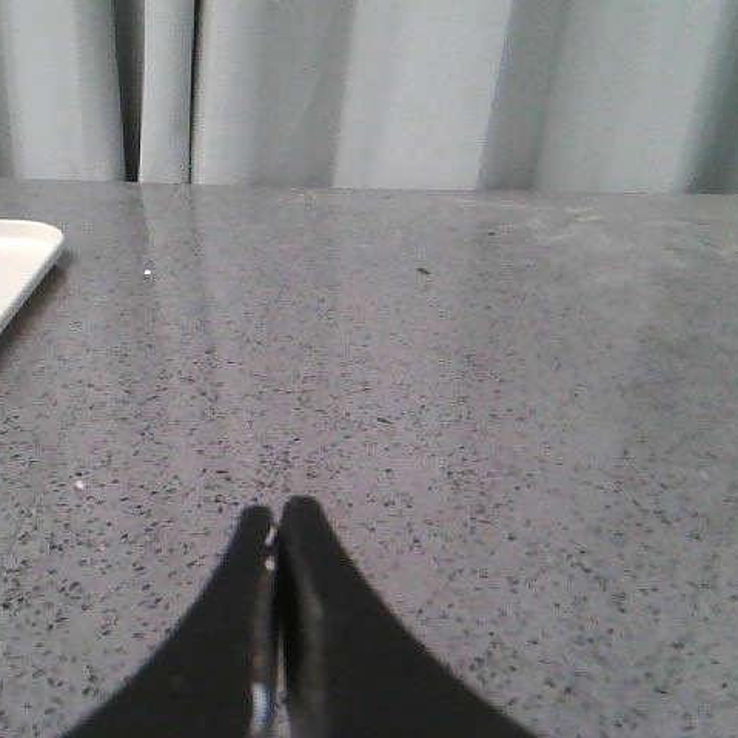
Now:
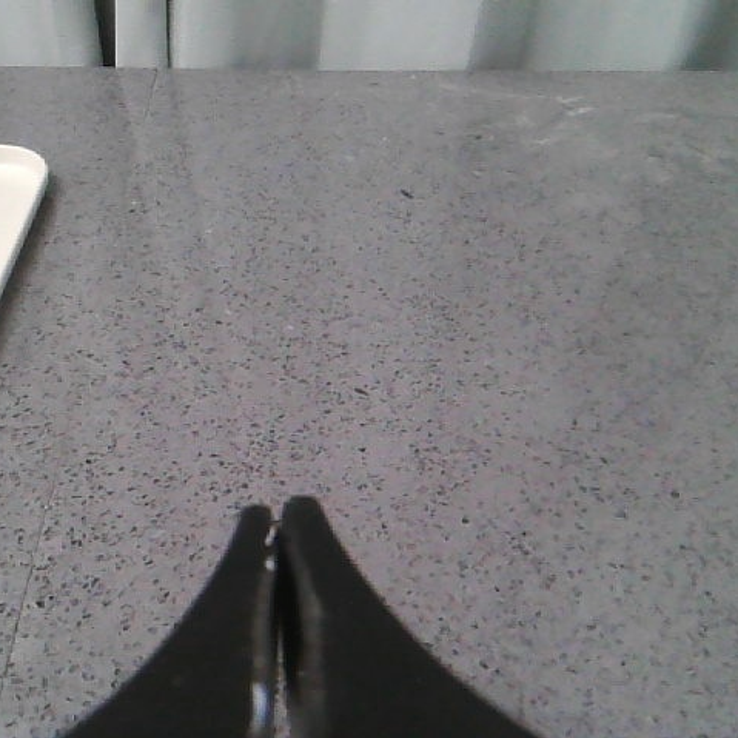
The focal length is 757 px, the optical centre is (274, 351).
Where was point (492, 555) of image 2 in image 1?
[547, 571]
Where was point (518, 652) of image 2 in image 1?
[591, 670]
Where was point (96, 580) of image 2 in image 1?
[75, 583]
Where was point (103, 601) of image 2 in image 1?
[83, 605]
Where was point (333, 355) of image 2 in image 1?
[353, 390]
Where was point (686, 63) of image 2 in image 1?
[690, 189]
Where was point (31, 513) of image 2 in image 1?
[8, 518]
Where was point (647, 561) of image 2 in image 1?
[734, 581]
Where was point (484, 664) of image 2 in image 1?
[550, 682]
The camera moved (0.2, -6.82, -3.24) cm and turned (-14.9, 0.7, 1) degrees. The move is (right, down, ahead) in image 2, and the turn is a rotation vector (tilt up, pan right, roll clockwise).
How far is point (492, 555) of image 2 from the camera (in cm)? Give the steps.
Match in image 1: (547, 571)
Lens distortion: small
With the camera's turn undone = (547, 571) rotated by (14.9, -0.7, -1) degrees = (528, 363)
Disparity in y = 363 − 555 = -192 px
Pixels from centre = 363 − 351 = 12 px
Depth = (focal length × move down − pixels from centre × move ahead) / disparity = (757 × (-6.82) − 12 × (-3.24)) / (-192) = (-5162.74 − (-38.88)) / (-192) = -5123.86 / (-192) = 26.7 cm
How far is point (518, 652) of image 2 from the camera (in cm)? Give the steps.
Match in image 1: (591, 670)
Lens distortion: small
With the camera's turn undone = (591, 670) rotated by (14.9, -0.7, -1) degrees = (562, 451)
Disparity in y = 451 − 652 = -201 px
Pixels from centre = 451 − 351 = 100 px
Depth = (focal length × move down − pixels from centre × move ahead) / disparity = (757 × (-6.82) − 100 × (-3.24)) / (-201) = (-5162.74 − (-324)) / (-201) = -4838.74 / (-201) = 24.1 cm
